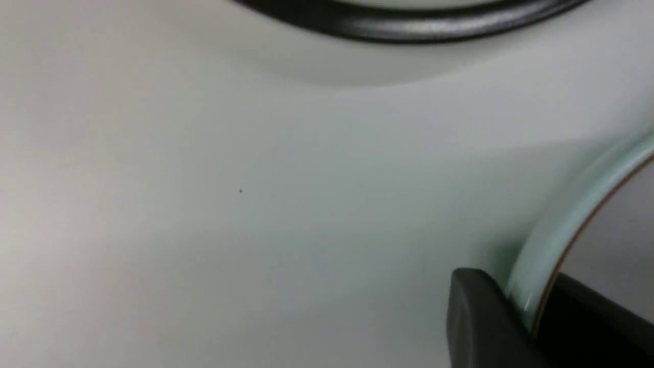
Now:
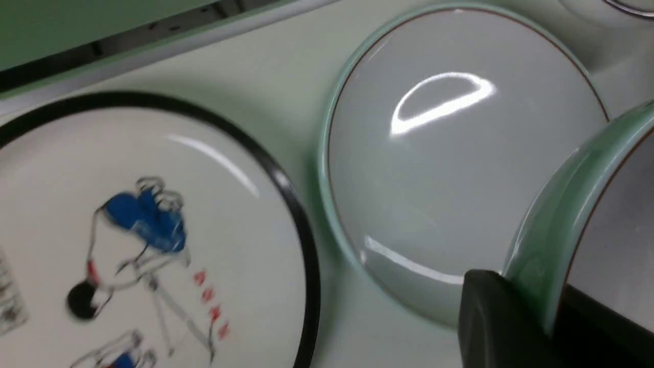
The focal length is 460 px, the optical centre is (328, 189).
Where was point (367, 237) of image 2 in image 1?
out of view
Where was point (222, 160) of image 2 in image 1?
out of view
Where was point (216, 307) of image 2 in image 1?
out of view
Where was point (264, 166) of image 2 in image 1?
out of view
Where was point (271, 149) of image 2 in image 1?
out of view
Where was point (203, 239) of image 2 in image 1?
out of view
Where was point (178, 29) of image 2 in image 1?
out of view
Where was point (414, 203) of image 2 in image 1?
out of view
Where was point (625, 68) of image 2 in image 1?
out of view
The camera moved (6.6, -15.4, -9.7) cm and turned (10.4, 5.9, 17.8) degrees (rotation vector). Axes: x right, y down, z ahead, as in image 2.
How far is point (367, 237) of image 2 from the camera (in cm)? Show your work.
In image 1: out of view, so can't triangulate
Depth by eye: about 24.6 cm
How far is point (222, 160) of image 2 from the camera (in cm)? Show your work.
In image 1: out of view, so can't triangulate
Depth by eye: about 24.1 cm
